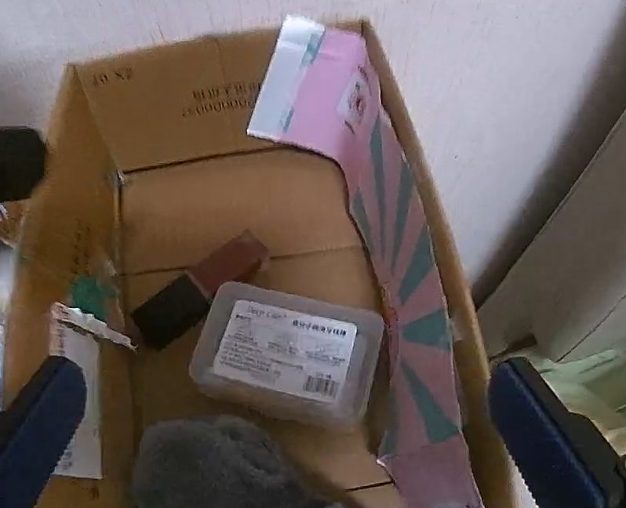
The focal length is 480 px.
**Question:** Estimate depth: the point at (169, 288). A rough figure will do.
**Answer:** About 23cm from the camera.

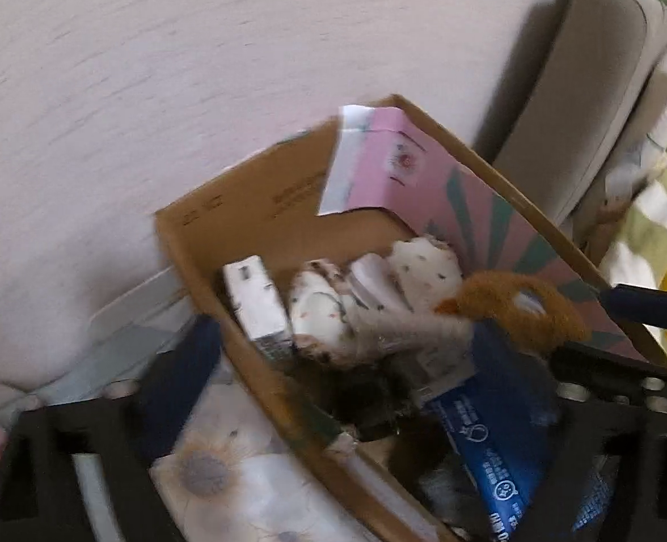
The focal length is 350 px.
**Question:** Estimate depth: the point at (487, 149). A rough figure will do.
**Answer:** About 37cm from the camera.

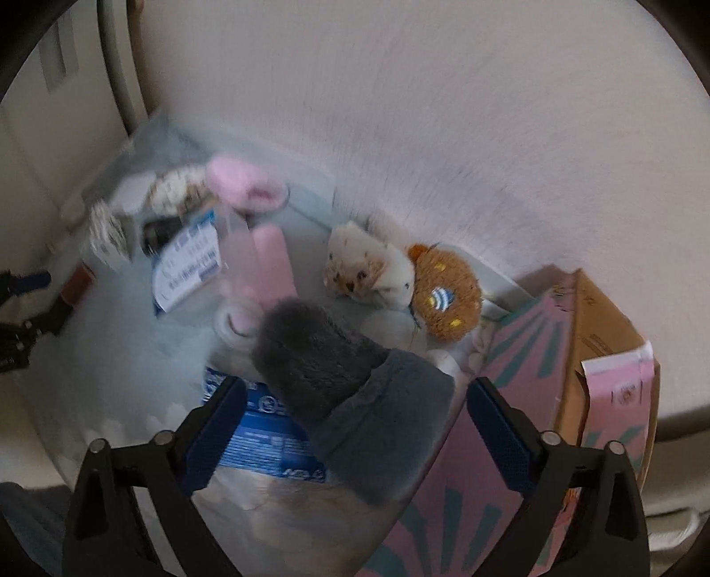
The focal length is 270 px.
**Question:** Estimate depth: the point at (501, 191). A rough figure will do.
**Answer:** About 14cm from the camera.

